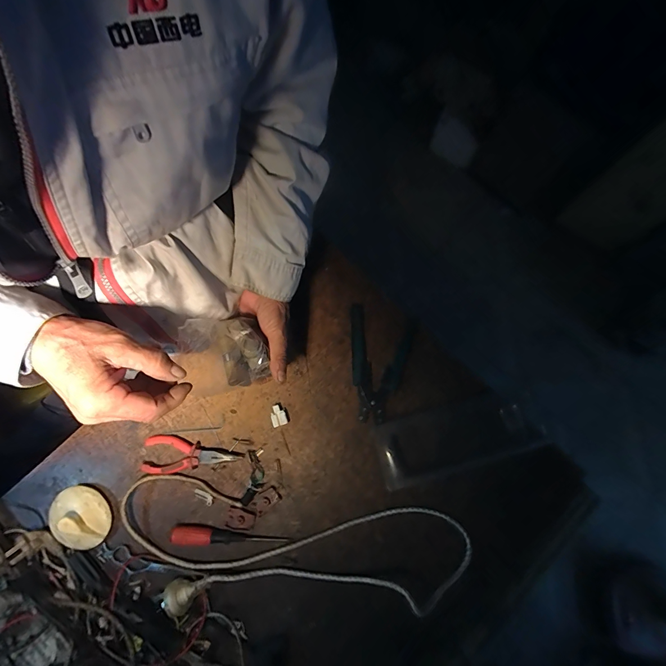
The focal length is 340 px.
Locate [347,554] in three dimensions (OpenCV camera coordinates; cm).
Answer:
(2.1, 30.5, 46.2)

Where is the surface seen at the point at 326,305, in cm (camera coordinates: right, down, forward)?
(-1.0, -4.5, 54.2)

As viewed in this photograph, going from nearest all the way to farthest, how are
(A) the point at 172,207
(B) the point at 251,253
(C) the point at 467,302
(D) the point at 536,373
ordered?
(A) the point at 172,207, (B) the point at 251,253, (D) the point at 536,373, (C) the point at 467,302

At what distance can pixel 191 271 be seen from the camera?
1.176ft

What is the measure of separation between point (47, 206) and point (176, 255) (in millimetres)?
142

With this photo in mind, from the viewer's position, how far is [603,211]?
1.030m

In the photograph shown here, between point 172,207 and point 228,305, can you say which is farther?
point 228,305

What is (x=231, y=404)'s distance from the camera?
51.6 cm

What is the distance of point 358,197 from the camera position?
1.633 meters

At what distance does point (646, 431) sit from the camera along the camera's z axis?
1044 mm

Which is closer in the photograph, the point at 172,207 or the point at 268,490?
the point at 172,207

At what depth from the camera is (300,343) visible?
539 mm

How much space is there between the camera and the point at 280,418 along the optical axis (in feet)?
1.626

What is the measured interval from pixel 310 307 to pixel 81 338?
32.2 cm

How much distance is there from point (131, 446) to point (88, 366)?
295mm

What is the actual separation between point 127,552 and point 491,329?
4.152 feet

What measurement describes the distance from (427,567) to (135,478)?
1.403 feet

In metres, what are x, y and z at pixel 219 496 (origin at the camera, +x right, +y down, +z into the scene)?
(-0.162, 0.235, 0.481)

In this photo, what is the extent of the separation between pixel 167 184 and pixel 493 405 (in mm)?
479

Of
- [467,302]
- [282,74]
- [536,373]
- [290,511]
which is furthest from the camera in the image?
[467,302]

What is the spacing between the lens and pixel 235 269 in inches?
15.08

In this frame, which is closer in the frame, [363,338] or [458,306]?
[363,338]

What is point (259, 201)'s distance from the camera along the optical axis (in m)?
0.377
